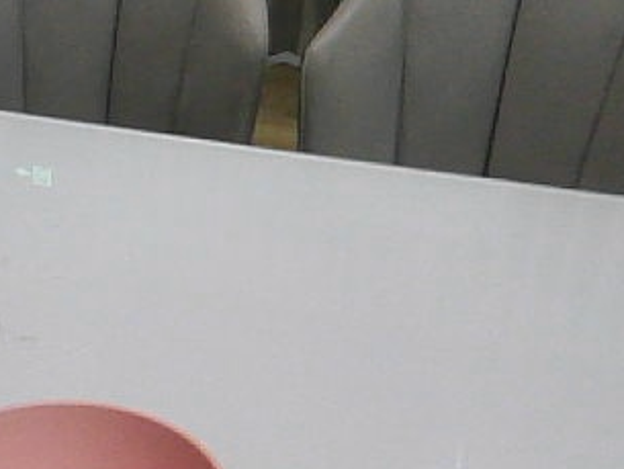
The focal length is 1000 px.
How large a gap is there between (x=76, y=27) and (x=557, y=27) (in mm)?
640

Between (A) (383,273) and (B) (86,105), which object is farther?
(B) (86,105)

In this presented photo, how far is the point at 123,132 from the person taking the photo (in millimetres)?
933

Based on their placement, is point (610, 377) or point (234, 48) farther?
point (234, 48)

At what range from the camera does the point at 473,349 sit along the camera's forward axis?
2.052ft

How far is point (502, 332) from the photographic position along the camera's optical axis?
0.649 meters

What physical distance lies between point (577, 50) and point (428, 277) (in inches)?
26.23

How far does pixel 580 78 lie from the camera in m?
1.282

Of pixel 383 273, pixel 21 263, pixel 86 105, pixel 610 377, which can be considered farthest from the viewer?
pixel 86 105

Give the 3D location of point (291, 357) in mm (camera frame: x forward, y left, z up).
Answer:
(592, 12, -72)

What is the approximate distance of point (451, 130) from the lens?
1.335 metres

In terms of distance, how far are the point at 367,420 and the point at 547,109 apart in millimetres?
844

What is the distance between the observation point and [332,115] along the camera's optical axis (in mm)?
1265

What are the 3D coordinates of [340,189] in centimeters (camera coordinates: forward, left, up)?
(85.2, -2.3, 3.7)

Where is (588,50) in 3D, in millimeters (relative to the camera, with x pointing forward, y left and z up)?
(1277, -327, 218)

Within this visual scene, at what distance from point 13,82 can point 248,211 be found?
0.751 metres

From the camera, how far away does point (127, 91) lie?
1.433 meters

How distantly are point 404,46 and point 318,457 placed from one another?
0.882 m

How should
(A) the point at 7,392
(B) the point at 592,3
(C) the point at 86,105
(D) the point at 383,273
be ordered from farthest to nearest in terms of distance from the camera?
(C) the point at 86,105 > (B) the point at 592,3 > (D) the point at 383,273 > (A) the point at 7,392

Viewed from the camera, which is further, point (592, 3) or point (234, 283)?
point (592, 3)

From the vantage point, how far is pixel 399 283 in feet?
2.295

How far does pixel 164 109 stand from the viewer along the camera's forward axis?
1.405 meters

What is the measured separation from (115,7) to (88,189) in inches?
27.23
